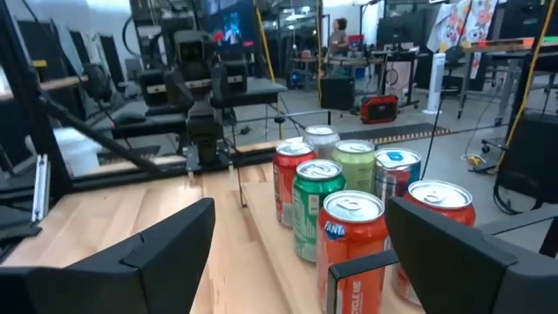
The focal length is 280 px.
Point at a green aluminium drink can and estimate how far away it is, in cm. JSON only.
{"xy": [318, 181], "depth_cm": 31.6}
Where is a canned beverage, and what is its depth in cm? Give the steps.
Location: (295, 153)
Edges: (276, 210), (299, 142)
Apparent size = sqrt((299 - 276)^2 + (210 - 142)^2) = 72 px
Physical size ≈ 10.9 cm
Distance = focal length * physical size / apparent size = 280 * 10.9 / 72 = 42.4 cm
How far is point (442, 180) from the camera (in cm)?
240.7
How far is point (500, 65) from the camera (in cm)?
429.7
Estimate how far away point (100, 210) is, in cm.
61.0
